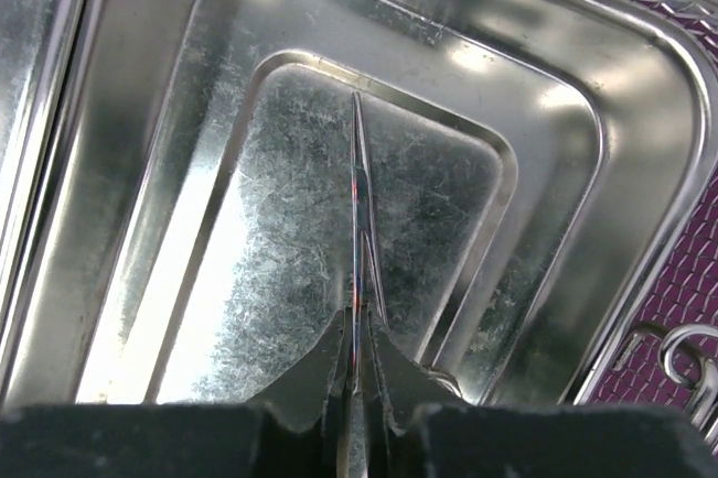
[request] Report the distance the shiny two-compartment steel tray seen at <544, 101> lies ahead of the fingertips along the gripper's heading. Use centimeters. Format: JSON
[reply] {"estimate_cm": 6.1}
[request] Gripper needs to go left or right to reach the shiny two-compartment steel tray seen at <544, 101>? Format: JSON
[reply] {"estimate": "right"}
